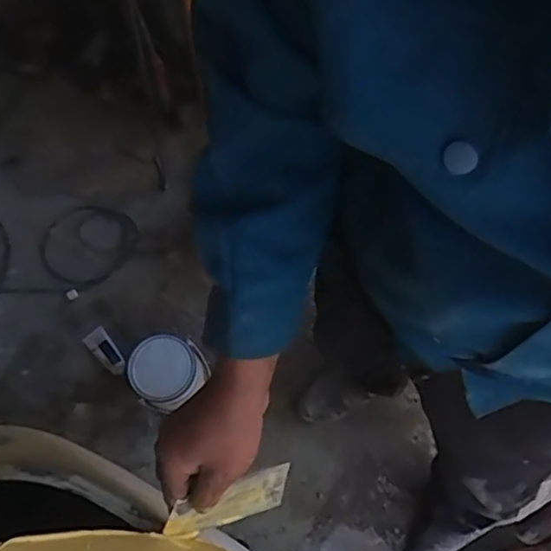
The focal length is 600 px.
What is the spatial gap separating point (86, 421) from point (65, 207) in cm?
55.7

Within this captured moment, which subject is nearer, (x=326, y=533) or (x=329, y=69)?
(x=329, y=69)

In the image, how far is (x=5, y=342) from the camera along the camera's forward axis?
4.835 ft

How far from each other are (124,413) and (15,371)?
0.29 metres

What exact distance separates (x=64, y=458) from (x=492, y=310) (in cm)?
50.9

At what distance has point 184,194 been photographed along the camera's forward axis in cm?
157.1

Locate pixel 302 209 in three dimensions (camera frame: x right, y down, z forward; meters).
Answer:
(0.022, -0.053, 0.479)

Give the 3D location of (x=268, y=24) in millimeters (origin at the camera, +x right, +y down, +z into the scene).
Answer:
(-5, -164, 391)

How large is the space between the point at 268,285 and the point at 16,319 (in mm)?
1190

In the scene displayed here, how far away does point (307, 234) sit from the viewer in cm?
49.1

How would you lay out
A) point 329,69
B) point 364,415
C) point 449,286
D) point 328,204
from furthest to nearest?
1. point 364,415
2. point 328,204
3. point 449,286
4. point 329,69

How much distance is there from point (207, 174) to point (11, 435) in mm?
431

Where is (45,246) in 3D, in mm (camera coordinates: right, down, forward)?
(-593, -74, 1538)

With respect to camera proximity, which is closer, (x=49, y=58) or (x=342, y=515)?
(x=342, y=515)

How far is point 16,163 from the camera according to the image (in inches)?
62.66

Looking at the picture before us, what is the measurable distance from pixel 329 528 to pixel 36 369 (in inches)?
30.87

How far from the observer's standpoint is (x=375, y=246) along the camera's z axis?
0.40m

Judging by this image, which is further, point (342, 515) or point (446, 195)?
point (342, 515)

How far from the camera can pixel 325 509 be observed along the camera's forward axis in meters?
1.28

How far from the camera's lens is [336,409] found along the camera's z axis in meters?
1.32

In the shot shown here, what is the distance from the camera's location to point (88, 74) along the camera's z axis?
154.7 centimetres

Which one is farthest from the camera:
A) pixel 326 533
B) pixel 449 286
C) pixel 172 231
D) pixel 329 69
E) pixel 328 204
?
pixel 172 231

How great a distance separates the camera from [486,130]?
0.808 feet
